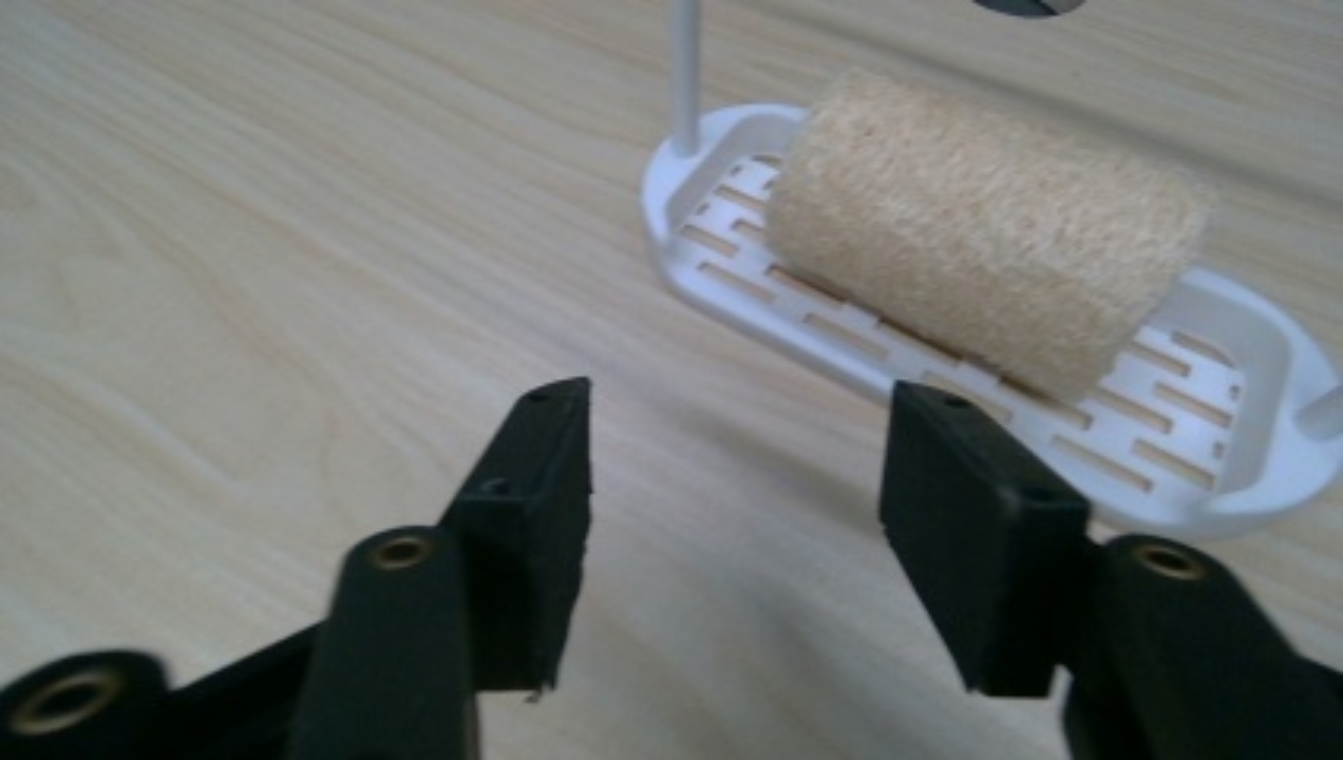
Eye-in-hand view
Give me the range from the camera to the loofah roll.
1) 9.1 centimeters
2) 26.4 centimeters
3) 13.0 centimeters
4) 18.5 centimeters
3)
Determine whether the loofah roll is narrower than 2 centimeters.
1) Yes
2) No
2)
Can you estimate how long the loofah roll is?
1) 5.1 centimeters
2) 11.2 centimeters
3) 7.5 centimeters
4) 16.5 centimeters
3)
